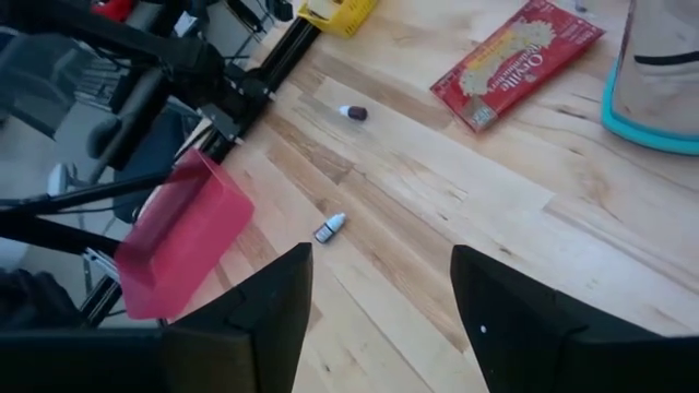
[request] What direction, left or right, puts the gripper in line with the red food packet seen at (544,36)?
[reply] right
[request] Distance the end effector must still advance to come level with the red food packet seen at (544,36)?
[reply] about 339 mm
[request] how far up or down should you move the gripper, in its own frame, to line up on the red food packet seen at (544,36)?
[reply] 86 mm up
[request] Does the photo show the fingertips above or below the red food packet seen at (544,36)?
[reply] below
